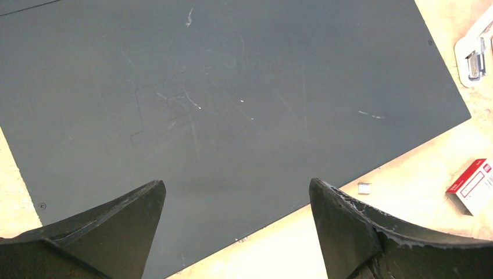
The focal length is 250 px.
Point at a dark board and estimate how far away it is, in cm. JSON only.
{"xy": [269, 97], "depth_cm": 25.0}
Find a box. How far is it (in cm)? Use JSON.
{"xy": [470, 192], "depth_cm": 30.8}
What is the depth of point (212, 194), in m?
0.230
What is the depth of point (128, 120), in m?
0.226
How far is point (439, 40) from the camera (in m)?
0.344
